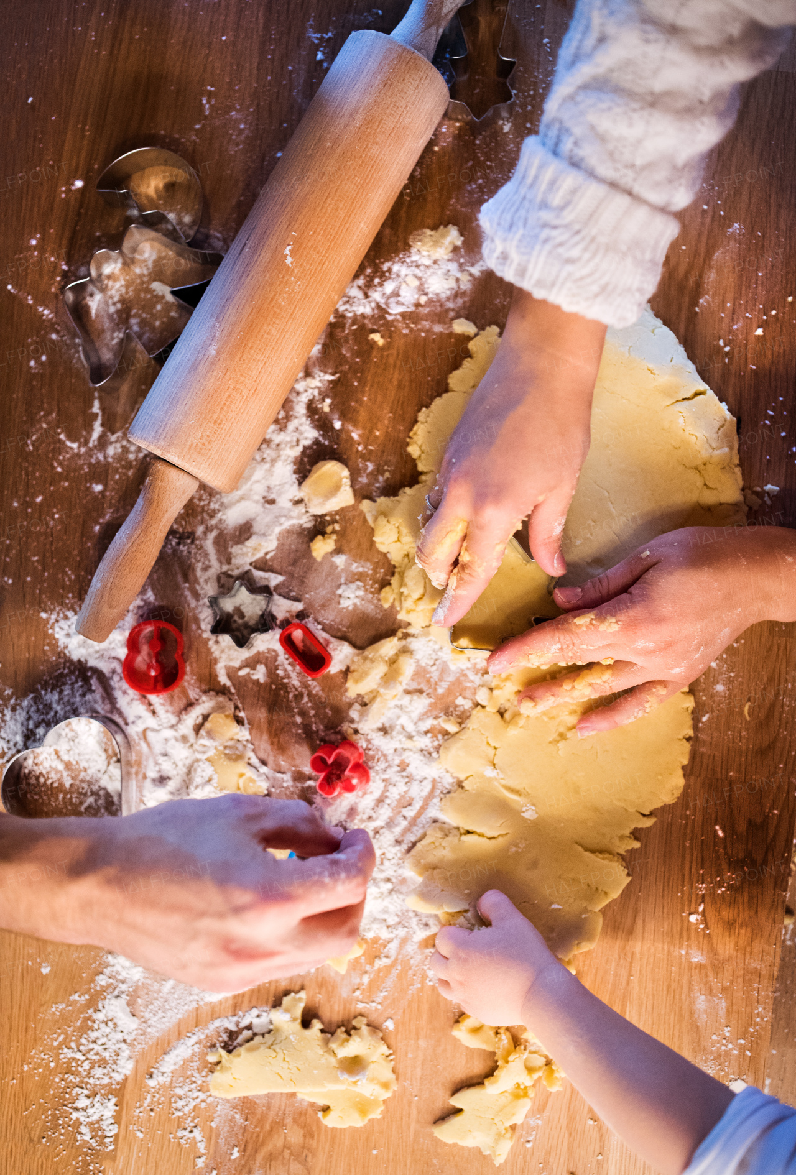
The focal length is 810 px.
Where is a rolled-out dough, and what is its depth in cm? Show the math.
Pixel: (541, 763)
Endpoints: (517, 904), (649, 311)
Span in the image = sqrt((649 - 517)^2 + (904 - 311)^2) = 608 px
Actual span: about 36.1 cm
Depth = focal length * actual span / span in the image = 810 * 36.1 / 608 = 48.1 cm
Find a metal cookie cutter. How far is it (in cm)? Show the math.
Pixel: (141, 265)
Endpoints: (106, 382), (171, 152)
Span in the image = sqrt((171 - 106)^2 + (382 - 152)^2) = 239 px
Actual span: about 14.4 cm
Depth = focal length * actual span / span in the image = 810 * 14.4 / 239 = 48.8 cm
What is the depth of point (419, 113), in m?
0.434
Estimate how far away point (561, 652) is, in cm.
46.3
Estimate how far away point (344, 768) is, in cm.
47.8
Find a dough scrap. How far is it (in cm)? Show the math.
Pixel: (311, 1065)
Endpoints: (208, 1053), (394, 1077)
Span in the image = sqrt((394 - 208)^2 + (1077 - 1053)^2) = 188 px
Actual span: about 11.1 cm
Depth = focal length * actual span / span in the image = 810 * 11.1 / 188 = 47.8 cm
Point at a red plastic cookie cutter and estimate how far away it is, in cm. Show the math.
Pixel: (153, 658)
Endpoints: (150, 692), (157, 620)
Span in the image = sqrt((157 - 150)^2 + (692 - 620)^2) = 72 px
Actual span: about 4.3 cm
Depth = focal length * actual span / span in the image = 810 * 4.3 / 72 = 48.4 cm
